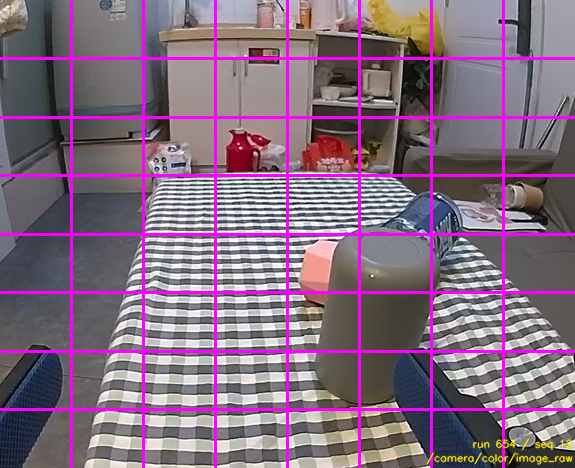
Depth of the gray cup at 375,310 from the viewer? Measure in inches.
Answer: Its depth is about 9.0 inches.
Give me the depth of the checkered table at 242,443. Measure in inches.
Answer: Approximately 8.8 inches.
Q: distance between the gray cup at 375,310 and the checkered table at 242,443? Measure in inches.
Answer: Just about 4.4 inches.
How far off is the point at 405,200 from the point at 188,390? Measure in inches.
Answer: Straight line: 17.6 inches.
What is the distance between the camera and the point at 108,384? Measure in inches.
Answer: The camera is 9.9 inches from the point at 108,384.
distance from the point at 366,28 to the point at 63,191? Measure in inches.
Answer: It comes to 72.9 inches.
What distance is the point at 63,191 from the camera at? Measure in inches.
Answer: Somewhere near 75.2 inches.
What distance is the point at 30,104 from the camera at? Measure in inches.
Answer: It's roughly 60.0 inches from the lens.
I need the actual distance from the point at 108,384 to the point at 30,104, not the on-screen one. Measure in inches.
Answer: It's about 70.5 inches.
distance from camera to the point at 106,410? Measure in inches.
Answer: Maybe 9.0 inches.
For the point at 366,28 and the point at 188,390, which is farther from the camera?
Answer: That would be the point at 366,28.
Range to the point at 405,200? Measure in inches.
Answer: It's 23.5 inches away.
